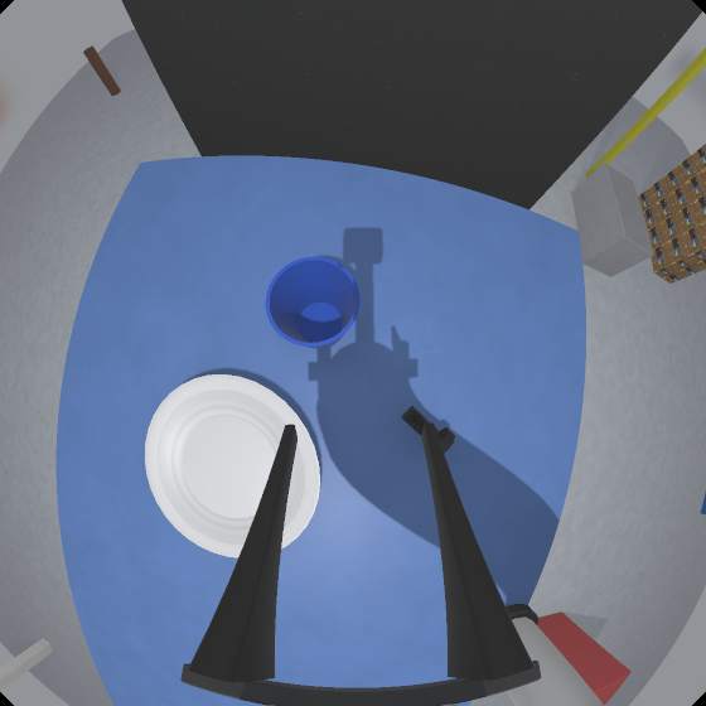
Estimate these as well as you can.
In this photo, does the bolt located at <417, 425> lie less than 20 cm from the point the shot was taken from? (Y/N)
N
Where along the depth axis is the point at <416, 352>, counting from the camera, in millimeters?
approx. 294 mm
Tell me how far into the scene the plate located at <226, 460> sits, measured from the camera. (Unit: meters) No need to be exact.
approx. 0.27 m
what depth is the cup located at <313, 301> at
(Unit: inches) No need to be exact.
approx. 11 in
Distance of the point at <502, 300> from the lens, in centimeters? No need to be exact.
approx. 30 cm
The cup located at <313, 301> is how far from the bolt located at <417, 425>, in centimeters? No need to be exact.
approx. 15 cm
